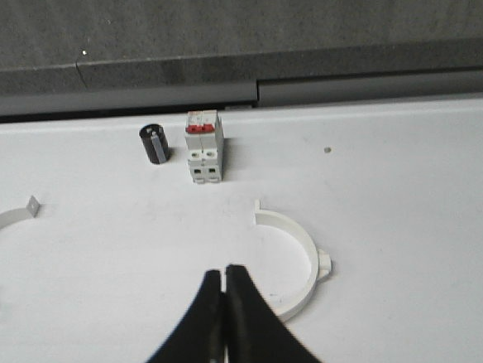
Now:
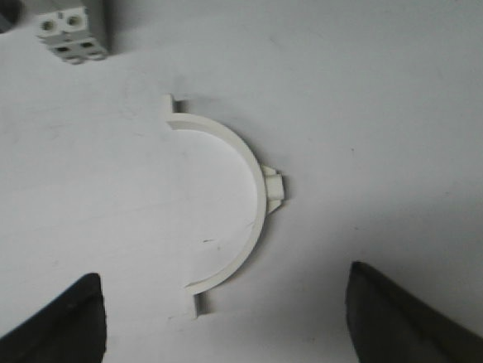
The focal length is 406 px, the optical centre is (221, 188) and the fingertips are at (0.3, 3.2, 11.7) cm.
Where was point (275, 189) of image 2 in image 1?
[325, 261]
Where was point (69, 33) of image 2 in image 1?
[205, 160]
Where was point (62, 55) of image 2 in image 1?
[194, 176]
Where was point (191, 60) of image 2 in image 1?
[273, 188]
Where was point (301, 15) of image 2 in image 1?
[345, 172]
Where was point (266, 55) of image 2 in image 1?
[322, 190]
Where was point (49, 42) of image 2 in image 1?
[191, 164]
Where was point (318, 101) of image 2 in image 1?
[357, 219]
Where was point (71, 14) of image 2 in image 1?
[209, 151]
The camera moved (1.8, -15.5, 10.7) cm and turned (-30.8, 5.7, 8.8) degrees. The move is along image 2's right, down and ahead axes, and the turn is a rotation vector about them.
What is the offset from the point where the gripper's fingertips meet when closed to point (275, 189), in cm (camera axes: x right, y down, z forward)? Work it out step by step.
Match in image 1: (325, 261)
Lens distortion: small
Without the rotation = (325, 261) rotated by (30.8, -5.7, -8.8) degrees = (280, 22)
Shift in y = 22 - 189 = -167 px
Pixels from centre = 22 - 188 = -166 px
Depth = (focal length * move down - pixels from centre * move ahead) / shift = (406 * (-15.5) - (-166) * 10.7) / (-167) = (-6293 - (-1776.2)) / (-167) = -4516.8 / (-167) = 27.0 cm
Right of the camera = (x - centre x) * depth / focal length = (275 - 221) * 27.0 / 406 = 3.6 cm
Down from the camera = (y - centre y) * depth / focal length = (189 - 188) * 27.0 / 406 = 0.1 cm
From the fingertips = (right, down, depth) - fingertips = (3.6, 0.1, 27.0) - (0.3, 3.2, 11.7) = (3.3, -3.1, 15.3) cm
Between the fingers? no
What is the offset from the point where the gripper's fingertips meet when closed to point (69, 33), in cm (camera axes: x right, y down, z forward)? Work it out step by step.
Match in image 1: (205, 160)
Lens distortion: small
Without the rotation = (205, 160) rotated by (30.8, -5.7, -8.8) degrees = (131, -87)
Shift in y = -87 - 33 = -120 px
Pixels from centre = -87 - 188 = -275 px
Depth = (focal length * move down - pixels from centre * move ahead) / shift = (406 * (-15.5) - (-275) * 10.7) / (-120) = (-6293 - (-2942.5)) / (-120) = -3350.5 / (-120) = 27.9 cm
Right of the camera: about -10.3 cm
Down from the camera: about -10.5 cm
From the fingertips = (right, down, depth) - fingertips = (-10.3, -10.5, 27.9) - (0.3, 3.2, 11.7) = (-10.6, -13.7, 16.2) cm
Between the fingers? no
